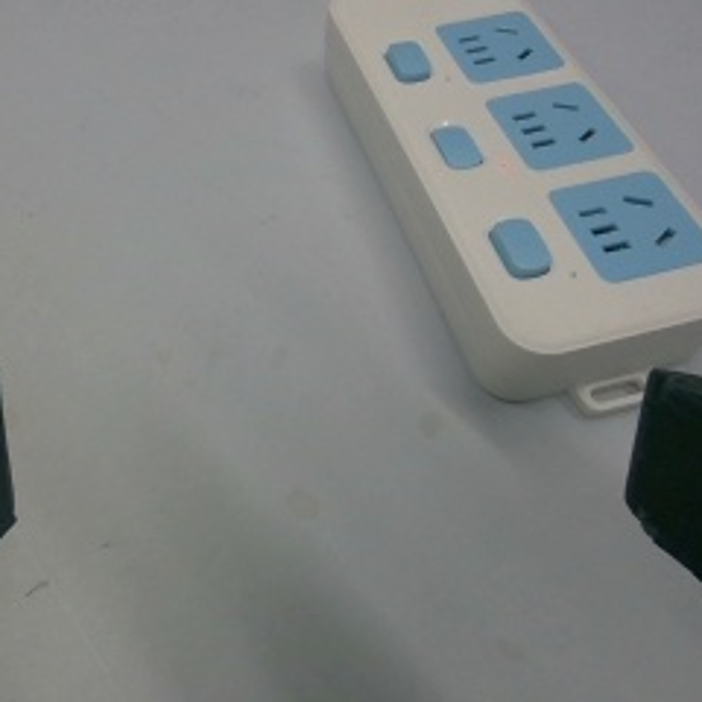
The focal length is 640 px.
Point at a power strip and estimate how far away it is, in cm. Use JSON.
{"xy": [530, 191], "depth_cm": 18.2}
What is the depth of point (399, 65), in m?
0.21
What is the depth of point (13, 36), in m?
0.28
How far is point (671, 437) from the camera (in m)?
0.08
